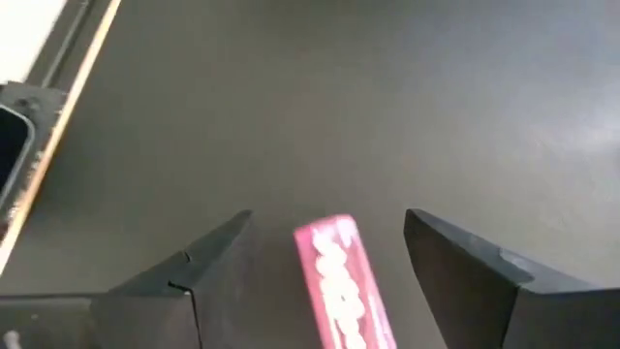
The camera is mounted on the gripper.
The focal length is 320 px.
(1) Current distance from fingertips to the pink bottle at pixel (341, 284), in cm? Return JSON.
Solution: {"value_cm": 2}
